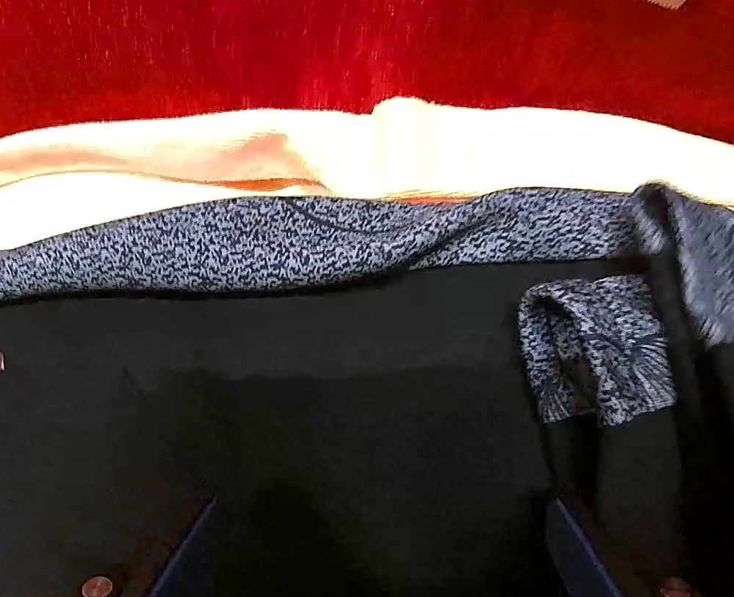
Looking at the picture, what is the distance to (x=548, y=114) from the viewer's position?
0.166 m

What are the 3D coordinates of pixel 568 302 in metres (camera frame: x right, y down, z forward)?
(0.055, 0.000, 0.116)

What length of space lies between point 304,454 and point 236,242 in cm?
6.3

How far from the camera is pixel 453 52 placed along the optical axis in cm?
14.6

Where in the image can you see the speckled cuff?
(598, 354)

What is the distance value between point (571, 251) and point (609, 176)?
0.057 meters

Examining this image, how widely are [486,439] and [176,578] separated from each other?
8.6 centimetres

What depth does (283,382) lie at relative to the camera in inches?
5.03

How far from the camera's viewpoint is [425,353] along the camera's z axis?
0.419 ft

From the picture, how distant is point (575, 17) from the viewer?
125 mm

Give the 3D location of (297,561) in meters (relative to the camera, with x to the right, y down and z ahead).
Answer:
(-0.020, 0.070, 0.106)

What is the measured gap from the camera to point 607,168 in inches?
6.32

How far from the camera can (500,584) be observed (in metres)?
0.099

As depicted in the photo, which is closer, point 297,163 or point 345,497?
point 345,497

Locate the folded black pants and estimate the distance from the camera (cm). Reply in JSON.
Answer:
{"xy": [308, 458], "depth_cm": 11.8}

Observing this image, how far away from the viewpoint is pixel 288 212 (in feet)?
0.419

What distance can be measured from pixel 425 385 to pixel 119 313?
0.103m
